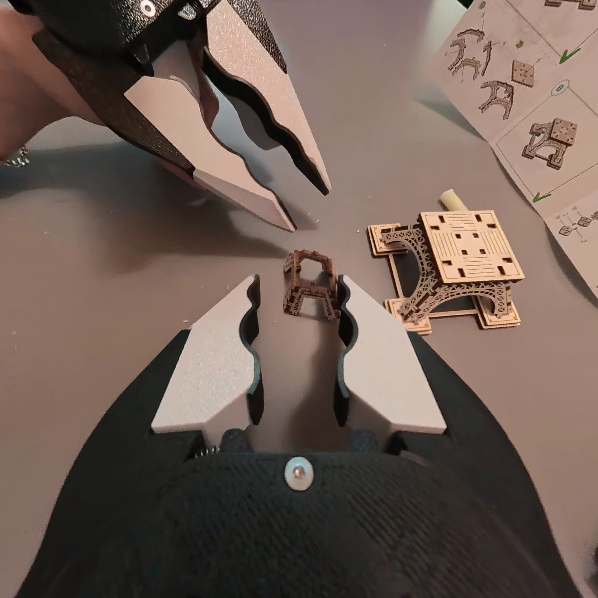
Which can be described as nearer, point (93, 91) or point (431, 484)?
point (431, 484)

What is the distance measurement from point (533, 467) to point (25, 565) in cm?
25.5

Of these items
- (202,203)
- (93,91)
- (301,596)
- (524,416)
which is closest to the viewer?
(301,596)

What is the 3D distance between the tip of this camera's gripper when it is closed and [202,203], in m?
0.105

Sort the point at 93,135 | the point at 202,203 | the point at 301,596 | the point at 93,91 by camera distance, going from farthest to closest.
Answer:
the point at 93,135
the point at 202,203
the point at 93,91
the point at 301,596

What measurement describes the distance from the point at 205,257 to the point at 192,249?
11mm

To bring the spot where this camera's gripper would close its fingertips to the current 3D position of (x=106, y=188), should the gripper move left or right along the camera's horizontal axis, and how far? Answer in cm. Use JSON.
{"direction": "left", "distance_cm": 15.3}

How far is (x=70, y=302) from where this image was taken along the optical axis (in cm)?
16.3

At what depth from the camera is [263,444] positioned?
0.448 feet

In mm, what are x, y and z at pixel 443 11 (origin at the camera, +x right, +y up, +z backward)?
(180, 357, -312)

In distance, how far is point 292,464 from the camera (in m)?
0.052

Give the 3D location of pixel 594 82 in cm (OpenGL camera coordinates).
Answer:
(20.0, 14.6, -16.9)

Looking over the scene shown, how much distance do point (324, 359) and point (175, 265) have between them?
12.0 centimetres

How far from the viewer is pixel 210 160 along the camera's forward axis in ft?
0.427

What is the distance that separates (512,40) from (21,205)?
39.3 centimetres

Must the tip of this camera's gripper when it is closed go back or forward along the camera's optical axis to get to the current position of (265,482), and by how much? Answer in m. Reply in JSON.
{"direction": "back", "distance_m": 0.104}

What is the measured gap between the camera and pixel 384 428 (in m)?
0.063

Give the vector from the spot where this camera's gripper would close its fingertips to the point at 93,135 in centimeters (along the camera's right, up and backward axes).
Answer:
(-17.9, 12.8, -6.6)

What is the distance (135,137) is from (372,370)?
0.478 ft

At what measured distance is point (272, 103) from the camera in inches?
5.36

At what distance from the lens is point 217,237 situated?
0.185m

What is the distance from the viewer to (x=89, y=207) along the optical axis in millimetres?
191

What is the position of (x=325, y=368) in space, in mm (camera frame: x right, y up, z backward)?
(16, -42, -152)

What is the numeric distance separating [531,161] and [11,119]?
14.36 inches

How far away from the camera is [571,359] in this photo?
0.513 feet

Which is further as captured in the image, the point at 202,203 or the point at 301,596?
the point at 202,203

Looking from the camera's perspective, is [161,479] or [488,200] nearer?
[161,479]
